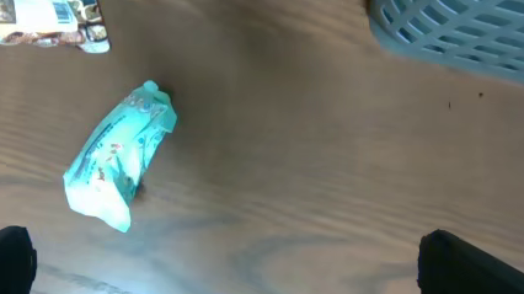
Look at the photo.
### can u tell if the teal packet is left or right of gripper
left

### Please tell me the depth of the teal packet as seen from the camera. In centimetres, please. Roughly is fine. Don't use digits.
twenty-nine centimetres

